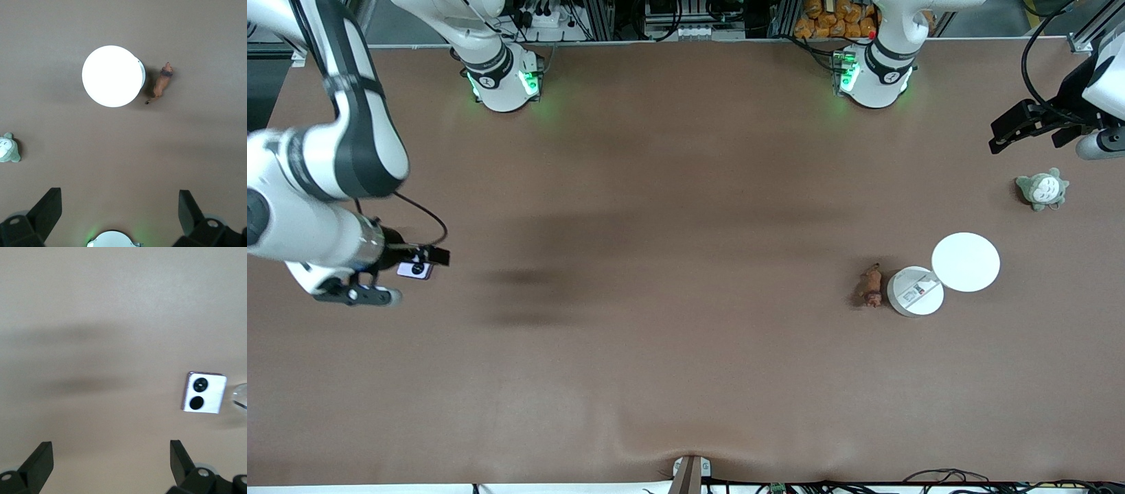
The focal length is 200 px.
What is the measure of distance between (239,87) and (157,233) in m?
0.56

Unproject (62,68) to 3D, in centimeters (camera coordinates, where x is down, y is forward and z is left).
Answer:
(-16.6, 61.4, 18.4)

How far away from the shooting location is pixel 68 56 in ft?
1.99

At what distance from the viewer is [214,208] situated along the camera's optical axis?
66.4cm

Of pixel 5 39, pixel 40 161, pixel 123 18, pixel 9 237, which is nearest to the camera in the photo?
pixel 9 237

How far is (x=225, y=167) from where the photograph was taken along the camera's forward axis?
0.63 metres

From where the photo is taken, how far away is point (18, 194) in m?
0.71

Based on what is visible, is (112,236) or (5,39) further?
(112,236)

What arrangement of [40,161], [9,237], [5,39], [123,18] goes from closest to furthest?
[9,237] < [123,18] < [5,39] < [40,161]

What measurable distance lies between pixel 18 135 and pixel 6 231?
638mm

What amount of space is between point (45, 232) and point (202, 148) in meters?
0.59

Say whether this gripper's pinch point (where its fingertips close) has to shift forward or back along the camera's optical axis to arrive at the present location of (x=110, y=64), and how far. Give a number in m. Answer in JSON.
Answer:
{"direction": "forward", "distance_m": 0.215}

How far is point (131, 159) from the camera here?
653mm

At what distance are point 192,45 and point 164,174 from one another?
1.339ft

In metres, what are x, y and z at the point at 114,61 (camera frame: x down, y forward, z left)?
(-0.117, 0.379, 0.017)

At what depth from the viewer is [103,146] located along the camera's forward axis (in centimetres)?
65.3

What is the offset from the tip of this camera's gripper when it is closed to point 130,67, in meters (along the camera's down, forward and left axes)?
(-0.172, 0.218, -0.016)

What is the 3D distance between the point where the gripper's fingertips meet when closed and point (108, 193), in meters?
0.55

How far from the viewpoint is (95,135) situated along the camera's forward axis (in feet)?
2.12

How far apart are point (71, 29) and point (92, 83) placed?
0.988 ft

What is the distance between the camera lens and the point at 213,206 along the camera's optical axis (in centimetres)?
66.3

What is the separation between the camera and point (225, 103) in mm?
593

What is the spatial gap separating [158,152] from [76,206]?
34.9 cm

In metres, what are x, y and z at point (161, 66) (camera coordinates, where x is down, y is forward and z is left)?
(-0.169, 0.589, -0.112)

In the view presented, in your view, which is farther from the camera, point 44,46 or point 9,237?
point 44,46

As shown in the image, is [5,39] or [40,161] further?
[40,161]

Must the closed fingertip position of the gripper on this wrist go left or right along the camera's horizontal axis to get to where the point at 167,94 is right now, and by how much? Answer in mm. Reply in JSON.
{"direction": "right", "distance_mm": 138}
